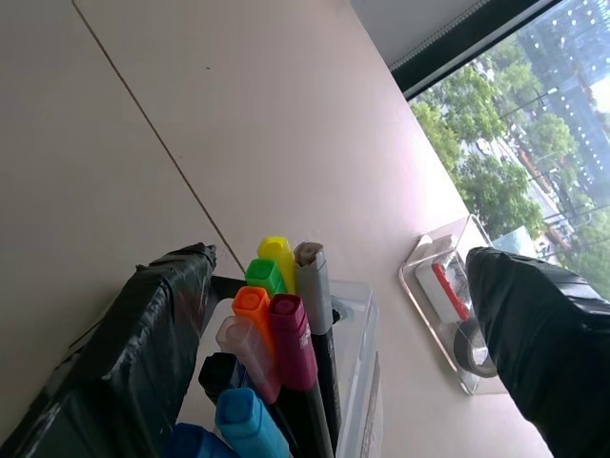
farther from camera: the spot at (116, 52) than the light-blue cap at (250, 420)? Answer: yes
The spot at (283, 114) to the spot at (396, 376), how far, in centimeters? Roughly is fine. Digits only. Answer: 23
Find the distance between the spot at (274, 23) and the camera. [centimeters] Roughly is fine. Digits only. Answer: 36
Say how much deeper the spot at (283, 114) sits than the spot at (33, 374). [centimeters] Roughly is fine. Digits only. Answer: 17
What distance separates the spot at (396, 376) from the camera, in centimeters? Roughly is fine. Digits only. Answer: 29
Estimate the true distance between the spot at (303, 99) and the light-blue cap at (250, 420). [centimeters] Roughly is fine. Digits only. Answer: 30
